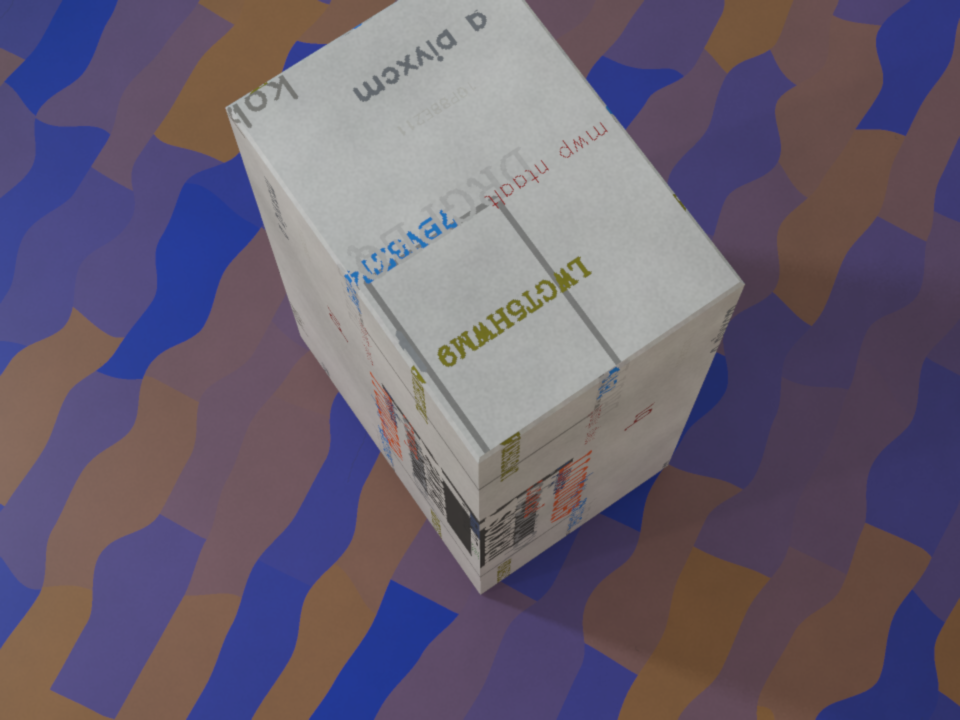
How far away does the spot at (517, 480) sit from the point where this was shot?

38.0 centimetres

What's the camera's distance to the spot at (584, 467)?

41.8 centimetres

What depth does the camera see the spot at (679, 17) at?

54.0 centimetres

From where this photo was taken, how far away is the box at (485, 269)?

35.1 centimetres

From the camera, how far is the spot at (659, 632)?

48.7 centimetres

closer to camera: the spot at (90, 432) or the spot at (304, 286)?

the spot at (304, 286)

